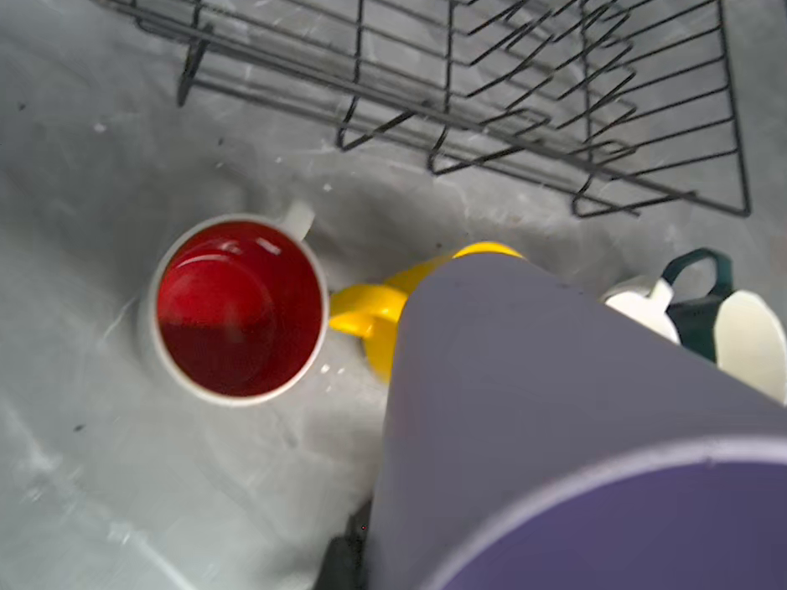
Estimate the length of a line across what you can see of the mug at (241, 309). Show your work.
True span ~ 8.9 cm
Edges: (140, 327), (327, 294)
Span in the image = sqrt((327 - 140)**2 + (327 - 294)**2) = 190 px
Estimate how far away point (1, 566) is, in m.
0.27
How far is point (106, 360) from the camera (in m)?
0.30
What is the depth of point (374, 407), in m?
0.37
